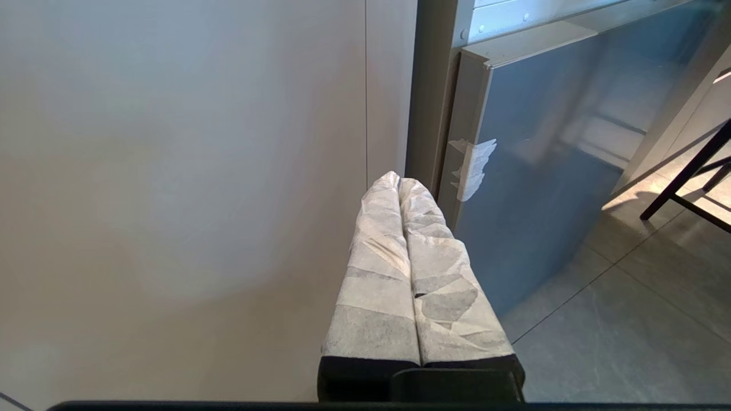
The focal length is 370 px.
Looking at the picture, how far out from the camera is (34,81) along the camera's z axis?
0.804 feet

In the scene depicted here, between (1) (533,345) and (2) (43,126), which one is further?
(1) (533,345)

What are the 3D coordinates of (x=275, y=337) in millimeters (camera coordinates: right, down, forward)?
(-148, 208, 600)

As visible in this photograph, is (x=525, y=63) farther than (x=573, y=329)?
No

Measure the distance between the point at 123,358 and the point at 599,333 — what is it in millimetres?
1126

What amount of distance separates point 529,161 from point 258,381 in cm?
59.4

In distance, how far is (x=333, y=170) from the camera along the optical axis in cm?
44.7

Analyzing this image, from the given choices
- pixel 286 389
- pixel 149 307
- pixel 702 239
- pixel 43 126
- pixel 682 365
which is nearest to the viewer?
pixel 43 126

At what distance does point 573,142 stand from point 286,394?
0.73 metres

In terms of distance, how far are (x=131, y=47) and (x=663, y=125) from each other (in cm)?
143.8

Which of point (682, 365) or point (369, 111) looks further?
point (682, 365)

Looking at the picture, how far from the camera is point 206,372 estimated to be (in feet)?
1.81

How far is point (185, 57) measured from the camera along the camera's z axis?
0.936ft

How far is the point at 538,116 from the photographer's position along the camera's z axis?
1.636 ft

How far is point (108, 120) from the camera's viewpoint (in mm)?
280

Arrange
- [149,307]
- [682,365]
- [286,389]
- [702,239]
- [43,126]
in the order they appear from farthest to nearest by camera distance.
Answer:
[702,239], [682,365], [286,389], [149,307], [43,126]

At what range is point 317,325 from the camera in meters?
0.66

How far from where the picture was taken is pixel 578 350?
99.2cm

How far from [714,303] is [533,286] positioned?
56.7 cm

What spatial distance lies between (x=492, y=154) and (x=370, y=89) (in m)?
0.19

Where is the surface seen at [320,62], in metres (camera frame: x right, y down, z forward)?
(-0.044, -0.141, 0.353)

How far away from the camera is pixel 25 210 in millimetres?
284

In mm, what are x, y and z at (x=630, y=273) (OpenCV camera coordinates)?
(842, 204, 1168)
